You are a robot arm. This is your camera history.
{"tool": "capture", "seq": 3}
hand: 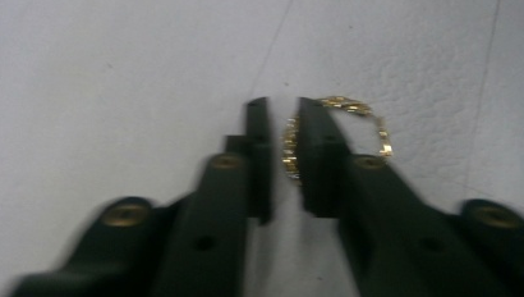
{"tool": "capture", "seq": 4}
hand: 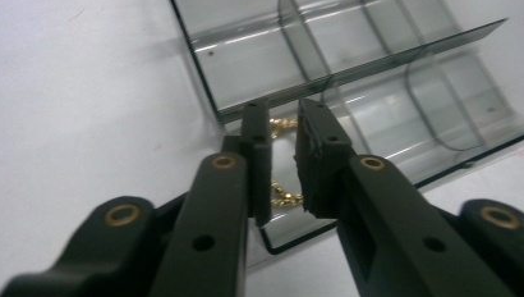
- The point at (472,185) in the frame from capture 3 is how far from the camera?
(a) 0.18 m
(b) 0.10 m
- (b)
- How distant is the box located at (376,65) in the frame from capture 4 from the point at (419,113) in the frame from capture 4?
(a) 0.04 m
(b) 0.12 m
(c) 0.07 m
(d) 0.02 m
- (a)
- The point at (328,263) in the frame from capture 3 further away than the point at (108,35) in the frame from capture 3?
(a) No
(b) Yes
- (a)
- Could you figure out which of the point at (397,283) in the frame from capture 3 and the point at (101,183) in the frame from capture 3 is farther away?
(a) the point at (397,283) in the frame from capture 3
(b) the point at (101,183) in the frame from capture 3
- (b)
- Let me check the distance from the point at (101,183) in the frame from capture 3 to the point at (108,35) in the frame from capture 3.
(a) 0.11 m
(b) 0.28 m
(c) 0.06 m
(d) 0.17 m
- (c)
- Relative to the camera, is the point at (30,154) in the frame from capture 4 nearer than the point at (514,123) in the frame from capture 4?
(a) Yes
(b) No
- (a)
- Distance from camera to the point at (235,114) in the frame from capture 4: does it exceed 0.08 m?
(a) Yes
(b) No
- (a)
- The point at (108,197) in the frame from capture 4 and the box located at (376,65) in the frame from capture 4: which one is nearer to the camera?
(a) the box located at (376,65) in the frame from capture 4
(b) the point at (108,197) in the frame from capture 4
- (b)
